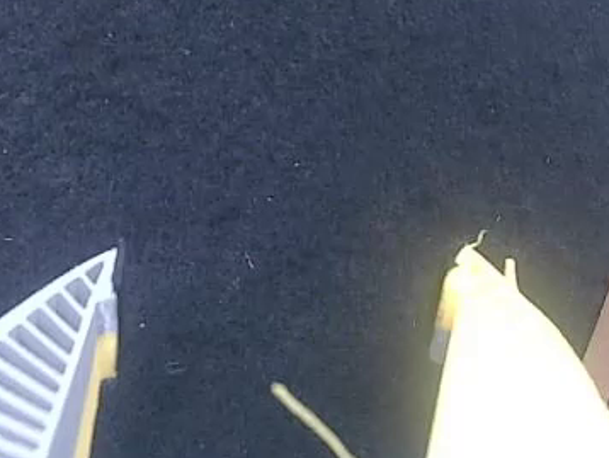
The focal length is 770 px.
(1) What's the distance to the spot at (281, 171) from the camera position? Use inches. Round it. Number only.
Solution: 8
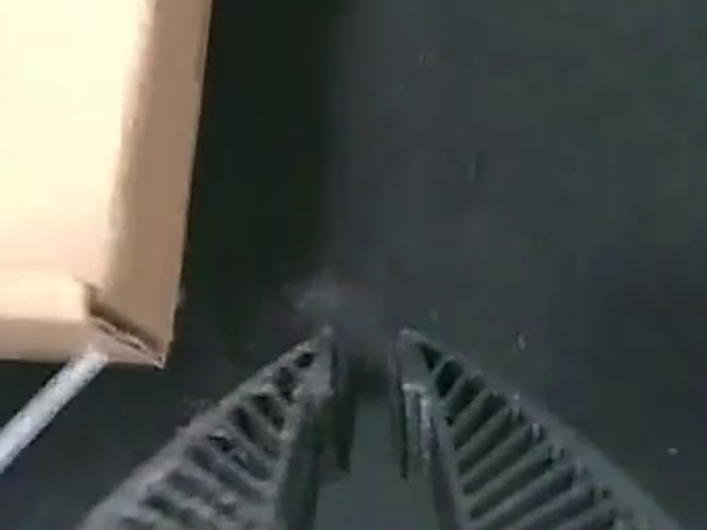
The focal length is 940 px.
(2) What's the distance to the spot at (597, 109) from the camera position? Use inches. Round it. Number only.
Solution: 9
